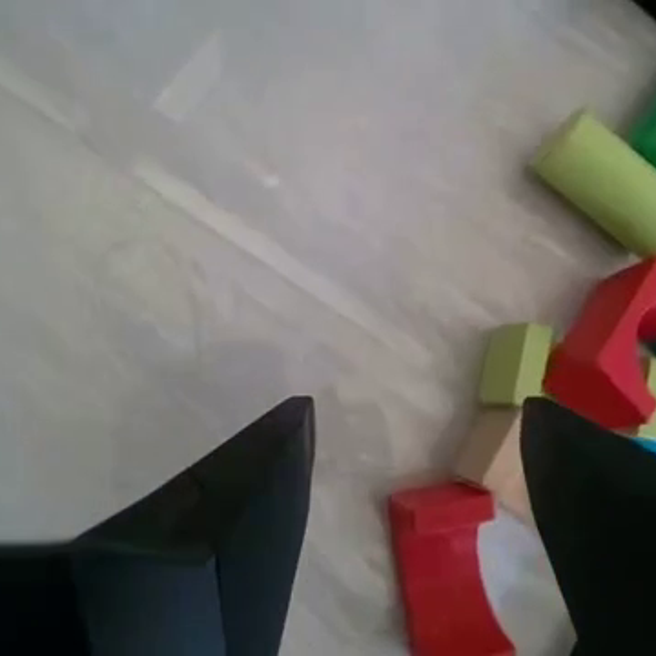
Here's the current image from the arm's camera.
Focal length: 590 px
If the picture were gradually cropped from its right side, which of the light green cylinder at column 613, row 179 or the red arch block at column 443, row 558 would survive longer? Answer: the red arch block
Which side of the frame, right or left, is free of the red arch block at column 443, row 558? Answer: left
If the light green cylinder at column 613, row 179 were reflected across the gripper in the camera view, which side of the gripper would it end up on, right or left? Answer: left
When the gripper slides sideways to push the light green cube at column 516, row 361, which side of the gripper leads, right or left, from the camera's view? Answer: right
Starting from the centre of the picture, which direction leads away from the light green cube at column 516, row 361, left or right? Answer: left
